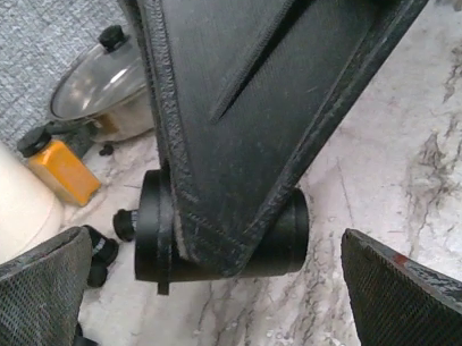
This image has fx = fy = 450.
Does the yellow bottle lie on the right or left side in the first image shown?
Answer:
Left.
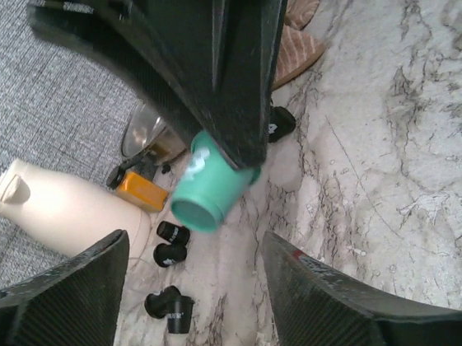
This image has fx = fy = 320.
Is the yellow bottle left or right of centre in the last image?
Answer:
Left.
